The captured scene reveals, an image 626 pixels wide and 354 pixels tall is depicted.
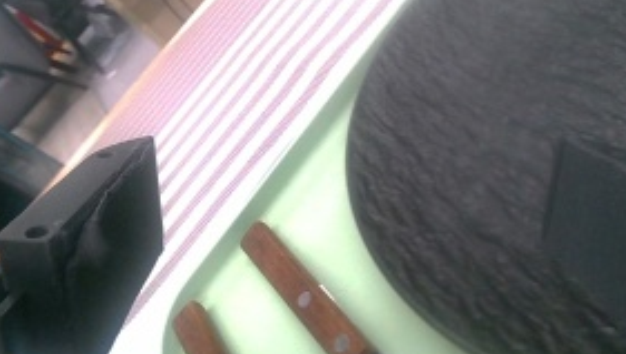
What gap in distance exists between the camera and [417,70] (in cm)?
20.5

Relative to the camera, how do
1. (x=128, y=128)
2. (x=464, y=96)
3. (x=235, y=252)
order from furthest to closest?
(x=128, y=128) > (x=235, y=252) > (x=464, y=96)

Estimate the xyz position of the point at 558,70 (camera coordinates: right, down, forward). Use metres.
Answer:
(0.090, -0.039, 0.176)

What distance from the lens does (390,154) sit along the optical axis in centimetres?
19.0

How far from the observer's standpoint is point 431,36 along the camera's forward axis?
212mm

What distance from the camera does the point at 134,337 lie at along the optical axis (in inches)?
10.14

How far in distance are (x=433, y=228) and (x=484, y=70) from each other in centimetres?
7.1

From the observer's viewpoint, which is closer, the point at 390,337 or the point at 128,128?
the point at 390,337

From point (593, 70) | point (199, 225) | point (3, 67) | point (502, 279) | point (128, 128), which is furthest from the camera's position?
point (3, 67)

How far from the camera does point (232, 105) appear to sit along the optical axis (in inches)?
12.85

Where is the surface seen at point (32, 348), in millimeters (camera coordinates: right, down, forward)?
(-41, 25, 69)

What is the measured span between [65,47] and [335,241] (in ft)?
12.11

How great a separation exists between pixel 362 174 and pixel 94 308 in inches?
5.16

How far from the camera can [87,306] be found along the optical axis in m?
0.07

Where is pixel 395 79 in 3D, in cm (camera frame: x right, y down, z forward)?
(3.6, -4.3, 20.8)

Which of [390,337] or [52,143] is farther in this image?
[52,143]

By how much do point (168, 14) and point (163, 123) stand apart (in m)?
1.25

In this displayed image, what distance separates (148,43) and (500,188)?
295.5 cm

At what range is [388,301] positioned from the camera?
0.581 feet

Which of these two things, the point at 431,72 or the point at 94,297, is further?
the point at 431,72

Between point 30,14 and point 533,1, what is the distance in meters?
3.71

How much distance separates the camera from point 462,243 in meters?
0.15

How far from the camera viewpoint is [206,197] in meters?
0.29
